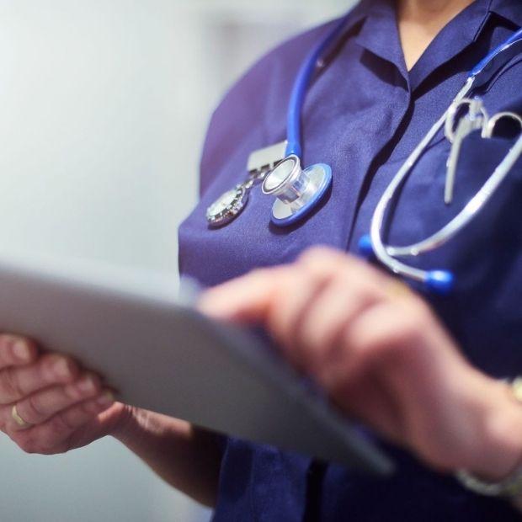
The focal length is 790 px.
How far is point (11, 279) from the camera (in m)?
0.39
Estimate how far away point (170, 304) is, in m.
0.35
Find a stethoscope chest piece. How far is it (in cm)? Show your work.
Position in the image: (295, 189)
Edge pixels: (271, 220), (320, 163)
Apparent size = √((320 - 271)² + (220 - 163)²) = 75 px
True size ≈ 4.6 cm
Distance from the camera = focal length · true size / apparent size = 790 · 4.6 / 75 = 48.5 cm
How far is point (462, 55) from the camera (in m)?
0.50
